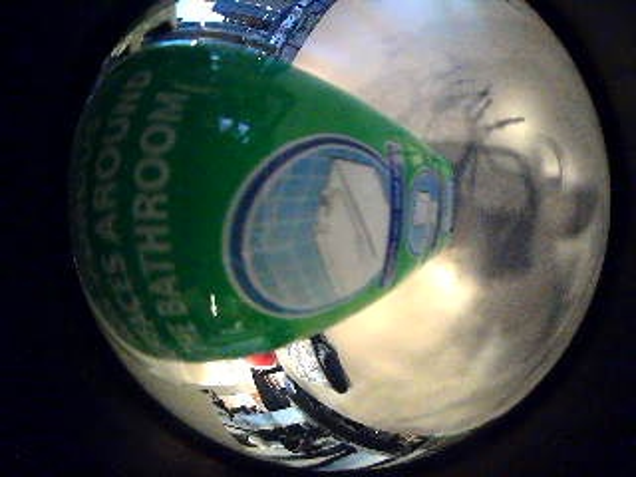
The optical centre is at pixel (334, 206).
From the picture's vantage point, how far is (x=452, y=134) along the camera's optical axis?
8.4cm

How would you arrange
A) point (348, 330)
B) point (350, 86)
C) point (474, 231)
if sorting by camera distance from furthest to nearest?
point (350, 86), point (348, 330), point (474, 231)

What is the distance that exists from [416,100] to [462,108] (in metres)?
0.040

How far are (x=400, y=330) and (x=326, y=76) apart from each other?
34.7 cm

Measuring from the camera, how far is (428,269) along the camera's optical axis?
92 millimetres

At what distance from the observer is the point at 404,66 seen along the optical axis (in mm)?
108

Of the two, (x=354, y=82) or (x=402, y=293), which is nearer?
(x=402, y=293)

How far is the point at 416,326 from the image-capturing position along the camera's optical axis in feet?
0.289

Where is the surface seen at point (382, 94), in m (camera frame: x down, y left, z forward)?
(-0.104, -0.041, 0.129)

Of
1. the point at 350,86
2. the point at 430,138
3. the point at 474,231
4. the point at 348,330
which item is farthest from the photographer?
the point at 350,86

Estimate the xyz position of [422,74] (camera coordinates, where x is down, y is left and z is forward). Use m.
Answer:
(-0.109, -0.071, 0.097)

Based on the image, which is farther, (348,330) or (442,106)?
(348,330)

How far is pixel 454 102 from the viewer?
8.0 centimetres

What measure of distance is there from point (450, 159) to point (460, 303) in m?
0.098

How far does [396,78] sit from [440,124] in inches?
2.77

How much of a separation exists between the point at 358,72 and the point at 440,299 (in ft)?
0.815

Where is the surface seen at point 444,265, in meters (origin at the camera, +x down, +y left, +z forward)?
(0.045, -0.069, 0.084)

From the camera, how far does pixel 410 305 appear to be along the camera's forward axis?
9.7 cm

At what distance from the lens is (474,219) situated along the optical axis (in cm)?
7.3

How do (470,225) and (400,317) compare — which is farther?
(400,317)

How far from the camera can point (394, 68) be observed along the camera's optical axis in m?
0.117

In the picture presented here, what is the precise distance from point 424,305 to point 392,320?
0.037 m

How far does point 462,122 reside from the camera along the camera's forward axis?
78 millimetres
